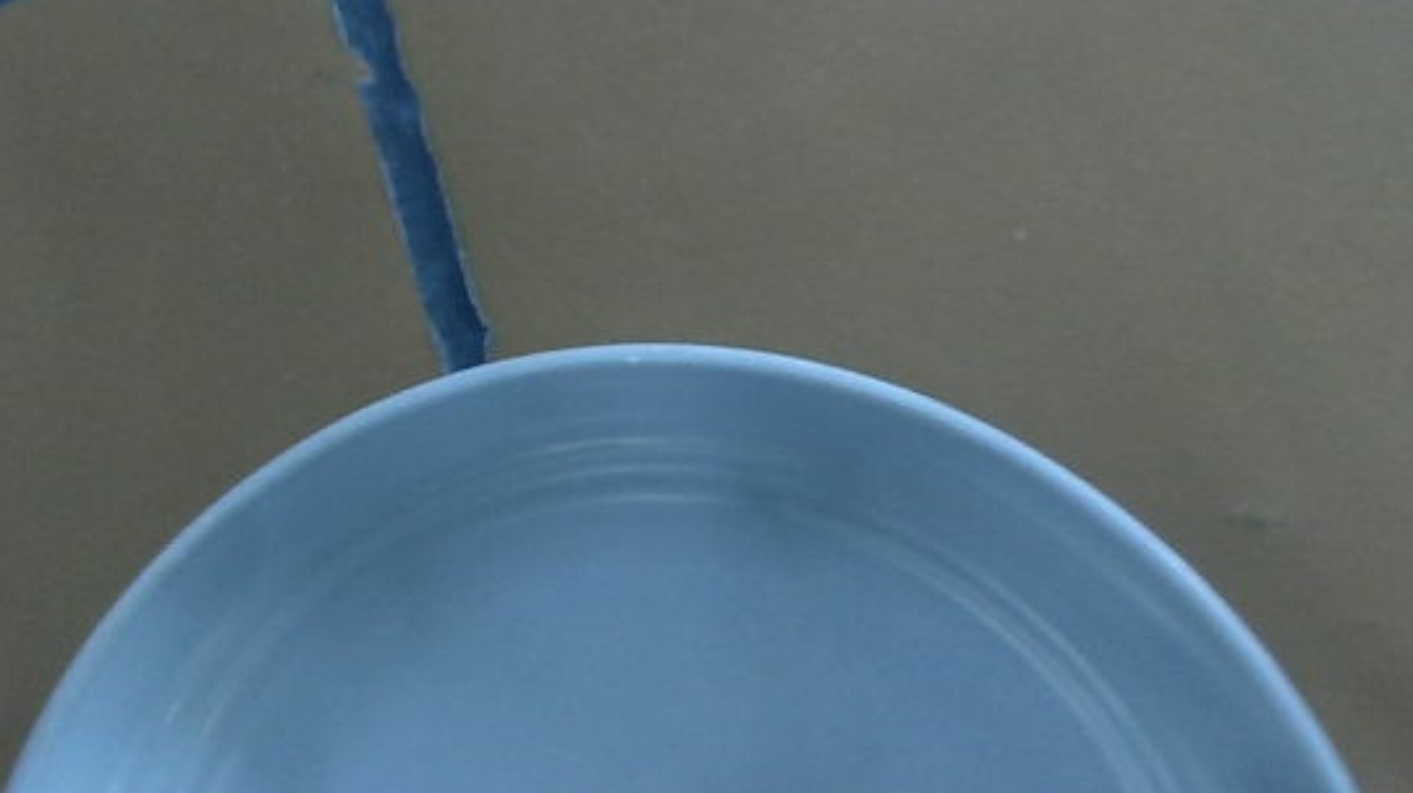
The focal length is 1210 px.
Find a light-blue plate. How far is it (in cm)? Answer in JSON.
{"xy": [584, 642], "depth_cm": 19.0}
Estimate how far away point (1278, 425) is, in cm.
18.0
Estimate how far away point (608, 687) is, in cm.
18.9
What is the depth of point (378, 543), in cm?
18.8
